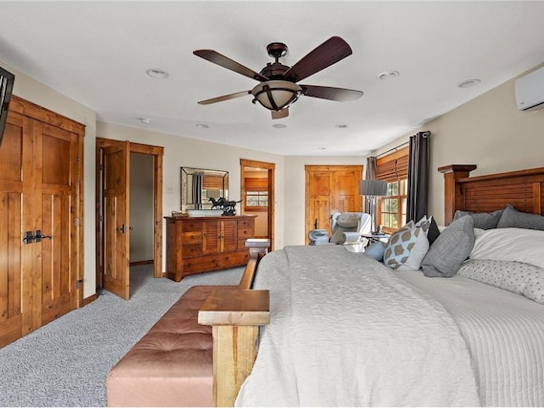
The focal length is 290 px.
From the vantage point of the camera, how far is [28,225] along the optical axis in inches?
104

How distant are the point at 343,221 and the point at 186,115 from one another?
3.43 meters

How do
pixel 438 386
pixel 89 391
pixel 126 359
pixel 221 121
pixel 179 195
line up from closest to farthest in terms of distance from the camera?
pixel 438 386 → pixel 126 359 → pixel 89 391 → pixel 221 121 → pixel 179 195

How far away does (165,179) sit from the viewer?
474cm

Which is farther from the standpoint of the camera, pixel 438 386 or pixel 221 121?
pixel 221 121

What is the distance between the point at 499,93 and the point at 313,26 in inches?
81.3

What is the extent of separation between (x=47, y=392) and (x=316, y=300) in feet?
6.07

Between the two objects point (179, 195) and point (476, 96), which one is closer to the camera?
point (476, 96)

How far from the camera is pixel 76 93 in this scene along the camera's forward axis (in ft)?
9.87

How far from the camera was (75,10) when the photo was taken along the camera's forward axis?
1.70 meters

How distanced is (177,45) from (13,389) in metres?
2.51

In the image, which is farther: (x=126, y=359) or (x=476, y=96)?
(x=476, y=96)

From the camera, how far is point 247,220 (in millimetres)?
5272

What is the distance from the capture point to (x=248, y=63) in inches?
92.4

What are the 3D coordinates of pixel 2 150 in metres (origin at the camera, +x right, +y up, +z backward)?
(-2.22, 0.44, -2.40)

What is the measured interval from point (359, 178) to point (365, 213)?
1274 mm

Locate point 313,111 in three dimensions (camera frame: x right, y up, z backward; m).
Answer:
(0.50, 1.13, -3.53)

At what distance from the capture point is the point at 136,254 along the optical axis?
5713 millimetres

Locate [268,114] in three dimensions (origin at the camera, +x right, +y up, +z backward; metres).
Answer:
(-0.05, 1.13, -3.64)

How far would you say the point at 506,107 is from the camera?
8.62 ft

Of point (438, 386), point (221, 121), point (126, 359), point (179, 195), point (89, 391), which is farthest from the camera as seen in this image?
point (179, 195)

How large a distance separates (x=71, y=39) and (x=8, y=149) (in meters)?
1.17

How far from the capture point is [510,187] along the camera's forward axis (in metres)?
2.33
